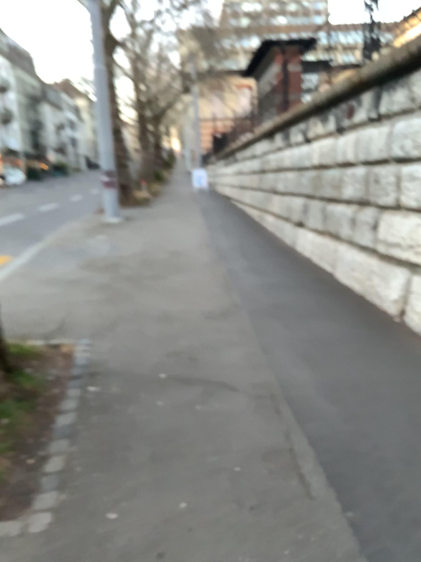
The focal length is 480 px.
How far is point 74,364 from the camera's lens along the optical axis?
11.9 feet

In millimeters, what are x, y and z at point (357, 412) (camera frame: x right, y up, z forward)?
(847, -789, 2729)

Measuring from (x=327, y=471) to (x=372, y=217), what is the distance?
10.2 feet

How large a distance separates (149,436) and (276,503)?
0.85 m

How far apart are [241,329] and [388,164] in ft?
7.04

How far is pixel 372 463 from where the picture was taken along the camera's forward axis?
230 centimetres

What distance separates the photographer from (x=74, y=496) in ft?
7.39

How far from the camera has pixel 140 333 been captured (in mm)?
4160

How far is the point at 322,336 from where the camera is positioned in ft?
12.9

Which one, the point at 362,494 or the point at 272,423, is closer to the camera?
the point at 362,494

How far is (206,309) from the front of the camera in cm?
467

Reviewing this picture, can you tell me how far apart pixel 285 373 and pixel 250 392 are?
0.37 metres

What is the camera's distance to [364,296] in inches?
190

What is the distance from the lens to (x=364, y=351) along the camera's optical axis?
3562 millimetres

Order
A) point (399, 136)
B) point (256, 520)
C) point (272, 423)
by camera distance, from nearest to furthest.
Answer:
point (256, 520), point (272, 423), point (399, 136)

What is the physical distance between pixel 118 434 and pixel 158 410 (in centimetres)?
30

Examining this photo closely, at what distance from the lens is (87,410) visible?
117 inches

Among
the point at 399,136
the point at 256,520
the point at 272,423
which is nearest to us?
the point at 256,520

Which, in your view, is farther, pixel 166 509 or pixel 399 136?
pixel 399 136

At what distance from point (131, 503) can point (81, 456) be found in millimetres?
500

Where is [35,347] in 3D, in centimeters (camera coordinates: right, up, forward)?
(-144, -60, 394)

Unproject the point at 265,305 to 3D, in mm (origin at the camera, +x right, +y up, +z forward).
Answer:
(554, -301, 4734)
